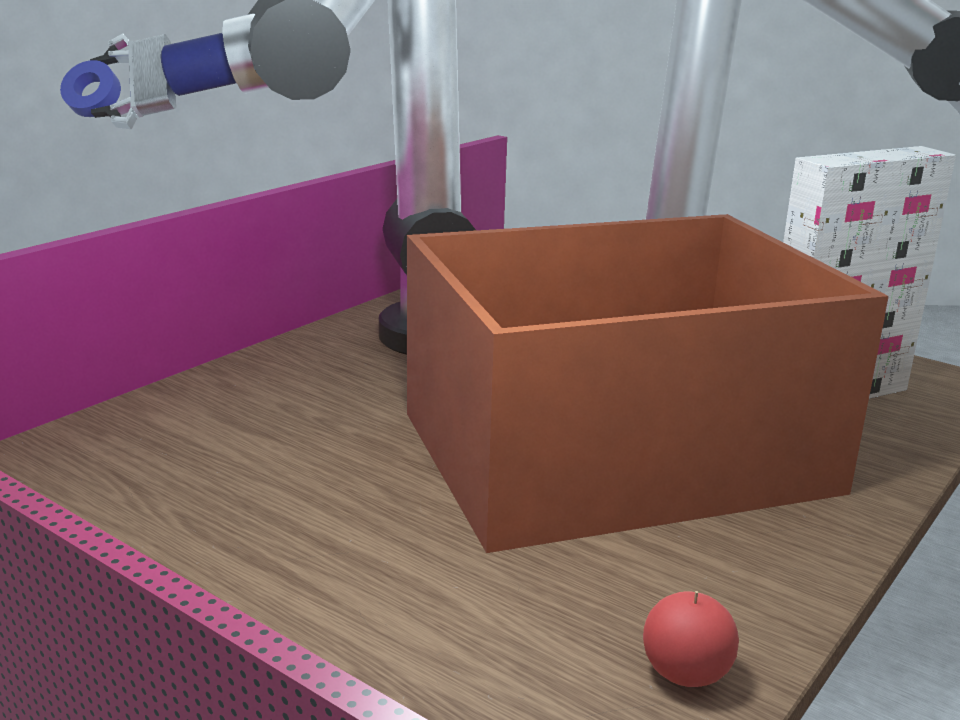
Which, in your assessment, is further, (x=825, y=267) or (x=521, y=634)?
(x=825, y=267)

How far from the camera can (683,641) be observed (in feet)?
2.53

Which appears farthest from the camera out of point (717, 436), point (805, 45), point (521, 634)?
point (805, 45)

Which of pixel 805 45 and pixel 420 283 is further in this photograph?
pixel 805 45

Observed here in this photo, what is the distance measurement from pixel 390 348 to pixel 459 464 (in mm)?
409

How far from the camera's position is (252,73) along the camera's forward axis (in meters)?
1.16

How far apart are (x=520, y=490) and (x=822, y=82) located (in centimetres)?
305.0

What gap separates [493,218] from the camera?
1.79 metres

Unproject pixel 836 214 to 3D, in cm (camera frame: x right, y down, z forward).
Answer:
(39.8, -16.3, 115.7)

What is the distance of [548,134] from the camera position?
11.827 ft

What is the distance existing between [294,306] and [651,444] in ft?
2.15

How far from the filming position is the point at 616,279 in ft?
4.03

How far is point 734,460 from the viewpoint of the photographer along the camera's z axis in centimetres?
101.4

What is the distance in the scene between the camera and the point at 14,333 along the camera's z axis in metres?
1.12

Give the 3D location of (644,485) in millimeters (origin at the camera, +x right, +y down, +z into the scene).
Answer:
(157, 120, 991)

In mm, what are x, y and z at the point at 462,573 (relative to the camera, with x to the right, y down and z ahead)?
(-16, 192, 933)

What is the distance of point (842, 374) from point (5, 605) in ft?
2.49

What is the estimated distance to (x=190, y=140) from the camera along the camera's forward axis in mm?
3574

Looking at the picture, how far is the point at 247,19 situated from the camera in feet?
3.80

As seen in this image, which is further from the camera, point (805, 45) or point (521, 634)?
point (805, 45)

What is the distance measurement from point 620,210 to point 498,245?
8.642 ft

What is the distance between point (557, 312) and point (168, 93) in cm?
51.1

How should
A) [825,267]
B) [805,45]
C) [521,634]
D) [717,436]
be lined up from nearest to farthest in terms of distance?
[521,634] < [717,436] < [825,267] < [805,45]
